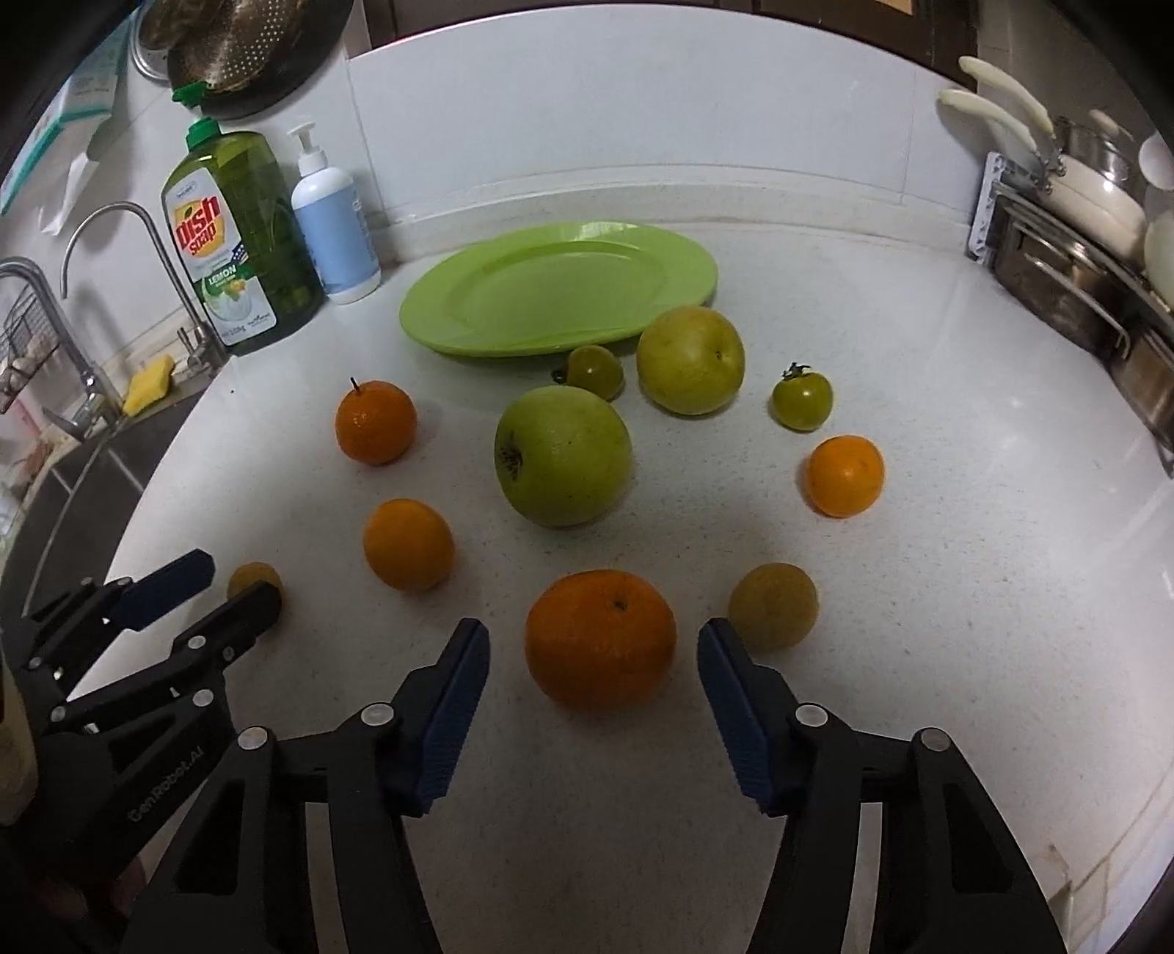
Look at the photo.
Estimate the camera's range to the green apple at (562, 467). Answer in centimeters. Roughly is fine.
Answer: 14 cm
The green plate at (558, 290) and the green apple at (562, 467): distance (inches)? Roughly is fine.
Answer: 8 in
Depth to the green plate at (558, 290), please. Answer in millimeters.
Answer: 292 mm
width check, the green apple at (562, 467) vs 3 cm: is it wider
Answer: yes
